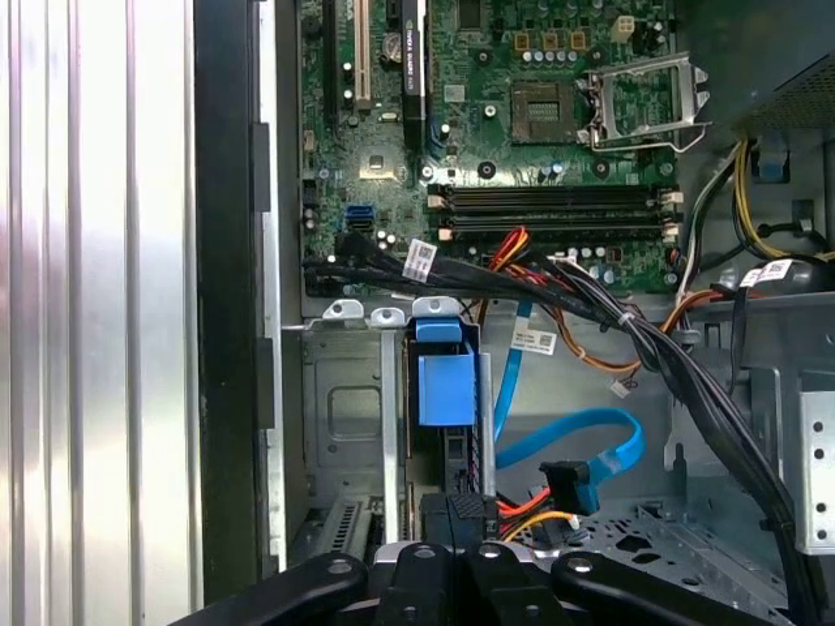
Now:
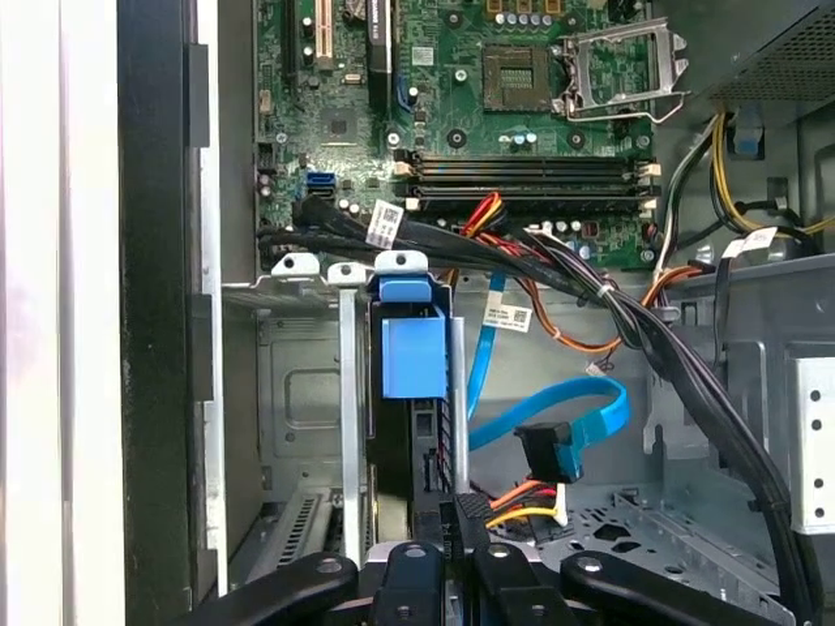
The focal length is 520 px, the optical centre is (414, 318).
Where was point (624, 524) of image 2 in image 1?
[646, 536]
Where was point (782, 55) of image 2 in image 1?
[799, 92]
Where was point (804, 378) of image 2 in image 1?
[808, 411]
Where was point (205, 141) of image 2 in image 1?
[267, 206]
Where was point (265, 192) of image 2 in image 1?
[309, 225]
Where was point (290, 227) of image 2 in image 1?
[332, 257]
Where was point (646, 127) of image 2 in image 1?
[669, 155]
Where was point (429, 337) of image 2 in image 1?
[460, 371]
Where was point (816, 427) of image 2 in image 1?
[818, 455]
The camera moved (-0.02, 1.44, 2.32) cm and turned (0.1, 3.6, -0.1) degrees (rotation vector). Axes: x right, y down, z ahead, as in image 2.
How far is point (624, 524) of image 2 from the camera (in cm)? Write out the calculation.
In image 1: (646, 536)
Lens distortion: small
With the camera's turn undone = (646, 536) rotated by (-0.1, -3.6, 0.1) degrees = (608, 532)
Parallax in x = 608 - 624 = -16 px
Pixels from centre = 608 - 414 = 194 px
Depth = (focal length × move right - pixels from centre × move ahead) / parallax = (520 × (-0.02) - 194 × 2.32) / (-16) = (-10.4 - 450.08) / (-16) = -460.48 / (-16) = 28.8 cm
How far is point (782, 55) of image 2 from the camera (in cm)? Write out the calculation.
In image 1: (799, 92)
Lens distortion: small
With the camera's turn undone = (799, 92) rotated by (-0.1, -3.6, 0.1) degrees = (751, 103)
Parallax in y = 103 - 55 = 48 px
Pixels from centre = 103 - 318 = -215 px
Depth = (focal length × move down - pixels from centre × move ahead) / parallax = (520 × 1.44 - (-215) × 2.32) / 48 = (748.8 - (-498.8)) / 48 = 1247.6 / 48 = 26.0 cm
